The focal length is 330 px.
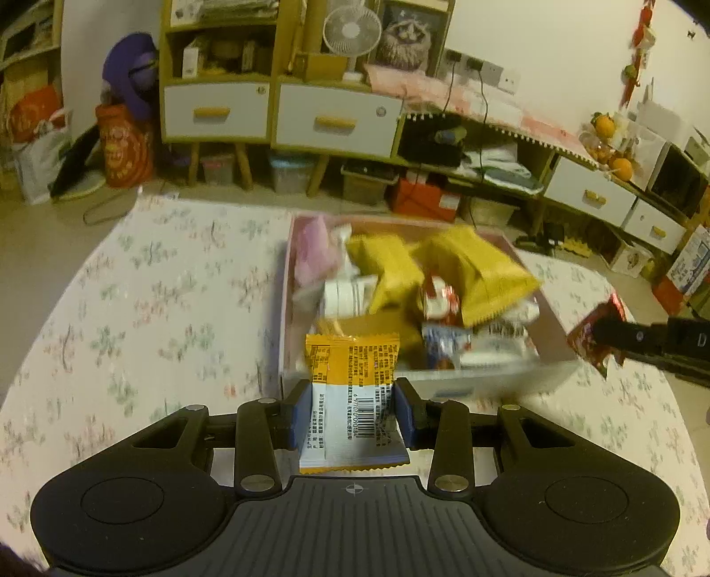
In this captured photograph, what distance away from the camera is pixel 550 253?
101.6cm

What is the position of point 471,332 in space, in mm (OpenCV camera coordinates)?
(89, 20, 243)

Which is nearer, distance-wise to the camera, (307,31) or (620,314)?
(620,314)

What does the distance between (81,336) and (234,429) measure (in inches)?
10.44

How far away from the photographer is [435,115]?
85.6 cm

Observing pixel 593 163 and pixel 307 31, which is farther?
pixel 593 163

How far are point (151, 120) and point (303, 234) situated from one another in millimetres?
1094

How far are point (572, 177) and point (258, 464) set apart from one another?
1.271m

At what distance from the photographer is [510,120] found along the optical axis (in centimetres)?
86.4

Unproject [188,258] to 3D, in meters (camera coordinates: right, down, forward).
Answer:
(-0.183, -0.053, 0.327)

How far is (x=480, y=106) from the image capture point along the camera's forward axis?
852 millimetres

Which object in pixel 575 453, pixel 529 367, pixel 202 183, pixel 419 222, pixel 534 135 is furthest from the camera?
pixel 202 183

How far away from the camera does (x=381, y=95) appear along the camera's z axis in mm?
821

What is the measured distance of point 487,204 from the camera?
3.596ft

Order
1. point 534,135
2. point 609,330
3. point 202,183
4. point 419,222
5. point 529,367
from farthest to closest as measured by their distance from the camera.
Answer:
1. point 202,183
2. point 534,135
3. point 419,222
4. point 529,367
5. point 609,330

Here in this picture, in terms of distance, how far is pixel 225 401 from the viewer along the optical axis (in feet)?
0.747

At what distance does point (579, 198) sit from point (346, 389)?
1269 mm

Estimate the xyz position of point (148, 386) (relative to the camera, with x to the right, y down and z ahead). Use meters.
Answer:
(-0.164, 0.063, 0.219)

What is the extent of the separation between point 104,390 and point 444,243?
12.31 inches

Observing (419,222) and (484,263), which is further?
(419,222)

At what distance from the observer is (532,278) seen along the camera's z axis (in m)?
0.241

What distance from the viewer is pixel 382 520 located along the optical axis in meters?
0.050

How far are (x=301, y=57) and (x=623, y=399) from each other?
1.066m
